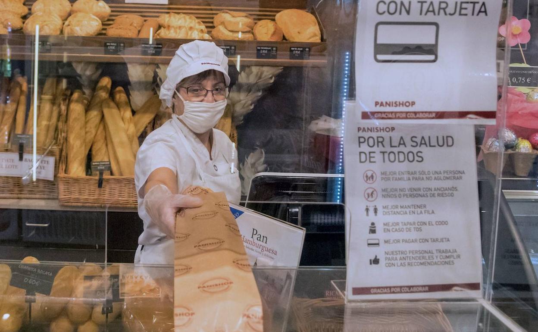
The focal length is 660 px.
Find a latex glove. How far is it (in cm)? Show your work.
Pixel: (167, 207)
Edges: (144, 208), (201, 205)
Span in pixels = sqrt((201 - 144)^2 + (208 - 205)^2) = 57 px
Real span ≈ 16.7 cm
Distance from the camera = focal length * real span / span in pixels = 660 * 16.7 / 57 = 193.4 cm
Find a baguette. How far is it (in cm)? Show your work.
Pixel: (76, 135)
Edges: (75, 176), (77, 90)
Span in pixels = sqrt((77 - 75)^2 + (176 - 90)^2) = 86 px
Real span ≈ 34.1 cm
Distance from the camera = focal length * real span / span in pixels = 660 * 34.1 / 86 = 261.7 cm
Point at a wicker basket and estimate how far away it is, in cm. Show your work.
Pixel: (95, 193)
Edges: (58, 186), (136, 195)
Span in pixels = sqrt((136 - 58)^2 + (195 - 186)^2) = 79 px
Real span ≈ 30.6 cm
Distance from the camera = focal length * real span / span in pixels = 660 * 30.6 / 79 = 255.6 cm
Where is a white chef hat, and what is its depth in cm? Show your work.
Pixel: (192, 65)
Edges: (158, 95), (220, 48)
Span in pixels = sqrt((220 - 158)^2 + (95 - 48)^2) = 78 px
Real span ≈ 27.0 cm
Distance from the camera = focal length * real span / span in pixels = 660 * 27.0 / 78 = 228.5 cm
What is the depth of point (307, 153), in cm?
264.3
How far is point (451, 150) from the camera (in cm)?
172.8
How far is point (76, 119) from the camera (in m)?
2.60
